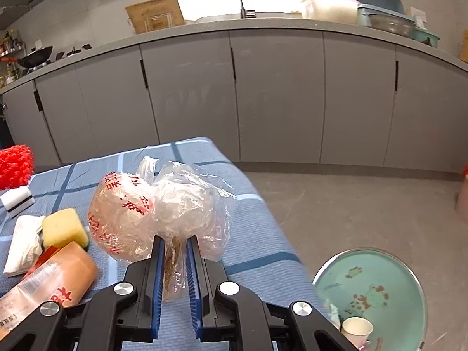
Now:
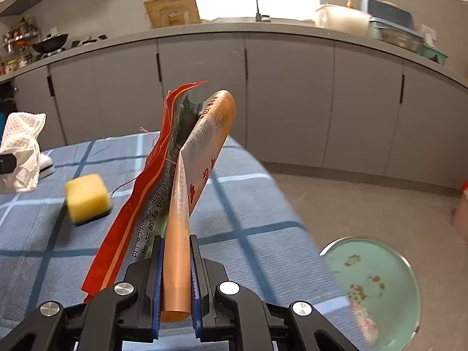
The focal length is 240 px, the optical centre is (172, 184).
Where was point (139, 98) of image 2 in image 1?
[127, 107]
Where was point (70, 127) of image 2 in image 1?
[61, 142]
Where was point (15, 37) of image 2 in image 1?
[1, 53]
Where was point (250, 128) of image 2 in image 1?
[242, 129]
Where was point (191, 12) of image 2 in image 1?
[173, 14]
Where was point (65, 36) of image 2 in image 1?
[49, 48]
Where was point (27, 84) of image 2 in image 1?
[15, 100]
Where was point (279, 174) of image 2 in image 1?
[276, 174]
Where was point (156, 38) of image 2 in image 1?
[139, 44]
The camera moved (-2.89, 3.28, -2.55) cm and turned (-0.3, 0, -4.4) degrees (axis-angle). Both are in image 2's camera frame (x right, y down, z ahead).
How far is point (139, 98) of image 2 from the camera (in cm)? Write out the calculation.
Same point in image 1: (127, 107)
Lens distortion: small
Without the rotation = (127, 107) rotated by (0.3, 0, 4.4) degrees = (133, 102)
Shift in x = 133 - 139 = -6 px, too small to triangulate
Depth by eye ≈ 124.4 cm
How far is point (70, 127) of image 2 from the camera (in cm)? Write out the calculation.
Same point in image 1: (61, 142)
Lens distortion: too large to triangulate
Depth by eye ≈ 152.6 cm
